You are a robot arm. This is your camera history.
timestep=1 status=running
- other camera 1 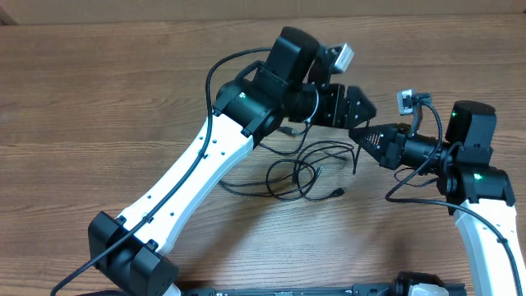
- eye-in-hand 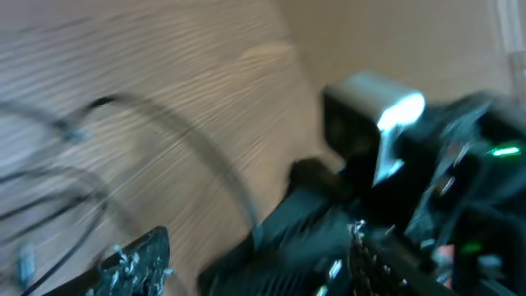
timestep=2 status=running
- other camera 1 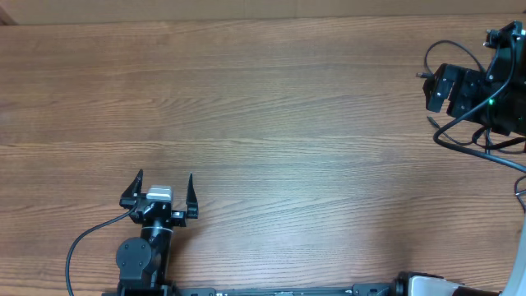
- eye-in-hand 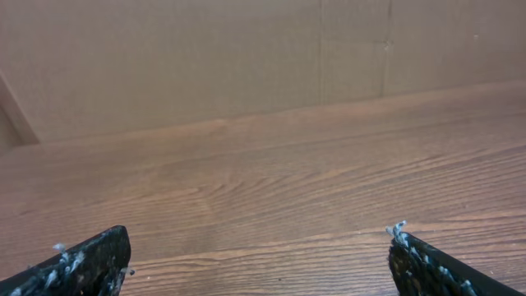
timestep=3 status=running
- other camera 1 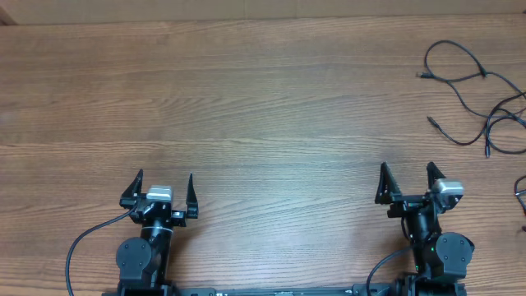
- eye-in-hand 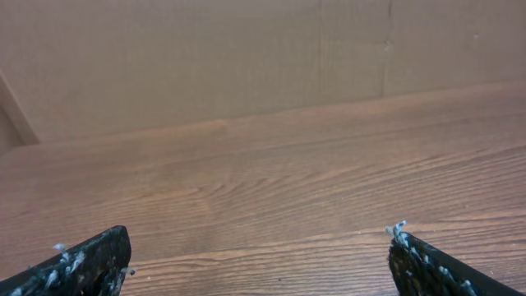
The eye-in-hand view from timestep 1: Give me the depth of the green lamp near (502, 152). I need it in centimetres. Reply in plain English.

14.9 centimeters, roughly.

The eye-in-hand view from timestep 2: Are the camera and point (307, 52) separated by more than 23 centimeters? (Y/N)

Y.

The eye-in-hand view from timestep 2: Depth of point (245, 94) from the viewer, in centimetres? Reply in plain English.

60.2 centimeters or so.

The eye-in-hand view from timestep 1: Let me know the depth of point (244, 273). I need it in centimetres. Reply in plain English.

It's roughly 12.0 centimeters from the lens.

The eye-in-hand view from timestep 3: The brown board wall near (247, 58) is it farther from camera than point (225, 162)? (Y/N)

Y.

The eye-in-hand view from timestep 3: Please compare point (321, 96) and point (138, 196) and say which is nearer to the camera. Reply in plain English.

The nearer one is point (138, 196).

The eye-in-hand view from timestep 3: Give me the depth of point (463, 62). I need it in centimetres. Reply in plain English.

I'd estimate 60.1 centimeters.

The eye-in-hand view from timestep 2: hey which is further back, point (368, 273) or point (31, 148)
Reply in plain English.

Point (31, 148), I'd say.

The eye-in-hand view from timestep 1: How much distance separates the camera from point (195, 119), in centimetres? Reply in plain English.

That's 44.8 centimeters.

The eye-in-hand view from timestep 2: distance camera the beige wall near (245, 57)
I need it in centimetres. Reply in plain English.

56.3 centimeters or so.

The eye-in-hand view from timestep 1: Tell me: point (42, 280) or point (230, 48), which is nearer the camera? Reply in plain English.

It's point (42, 280).

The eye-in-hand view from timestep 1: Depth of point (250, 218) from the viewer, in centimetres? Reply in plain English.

About 50.8 centimeters from the camera.

